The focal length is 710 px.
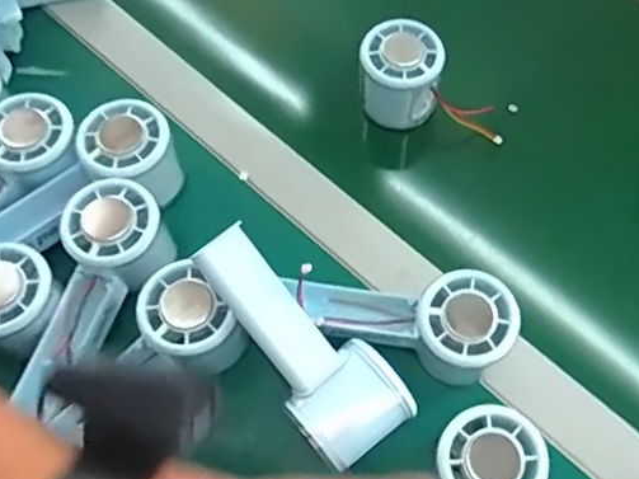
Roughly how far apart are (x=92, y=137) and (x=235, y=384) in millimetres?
182

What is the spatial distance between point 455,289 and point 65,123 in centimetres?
27.1

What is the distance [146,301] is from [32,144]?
0.448ft

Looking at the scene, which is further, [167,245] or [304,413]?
[167,245]

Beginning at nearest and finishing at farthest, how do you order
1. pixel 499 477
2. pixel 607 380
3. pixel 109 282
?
pixel 499 477 < pixel 109 282 < pixel 607 380

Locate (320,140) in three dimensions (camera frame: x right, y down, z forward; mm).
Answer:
(7, -287, 2088)

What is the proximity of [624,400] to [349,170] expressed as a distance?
1.088 meters

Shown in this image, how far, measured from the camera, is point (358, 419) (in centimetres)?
39.4

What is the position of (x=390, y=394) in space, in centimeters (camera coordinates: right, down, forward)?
(4.0, 8.8, 40.0)

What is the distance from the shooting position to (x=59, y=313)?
0.436 metres

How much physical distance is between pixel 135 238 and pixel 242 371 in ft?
0.347

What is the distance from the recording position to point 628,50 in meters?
1.201

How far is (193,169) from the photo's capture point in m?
0.512

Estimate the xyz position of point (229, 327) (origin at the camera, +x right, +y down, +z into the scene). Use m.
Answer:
(-0.050, 0.050, 0.411)

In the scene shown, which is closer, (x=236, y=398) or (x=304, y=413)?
(x=304, y=413)

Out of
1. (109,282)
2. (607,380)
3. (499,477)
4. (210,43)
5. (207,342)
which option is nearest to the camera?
(499,477)

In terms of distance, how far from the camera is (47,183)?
0.478 meters

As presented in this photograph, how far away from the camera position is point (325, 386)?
39.5cm

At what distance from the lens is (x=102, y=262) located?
17.13 inches

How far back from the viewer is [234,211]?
0.518 m

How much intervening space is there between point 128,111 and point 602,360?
90.8 cm

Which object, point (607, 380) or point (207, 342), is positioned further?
point (607, 380)

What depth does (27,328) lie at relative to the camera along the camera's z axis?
1.386ft
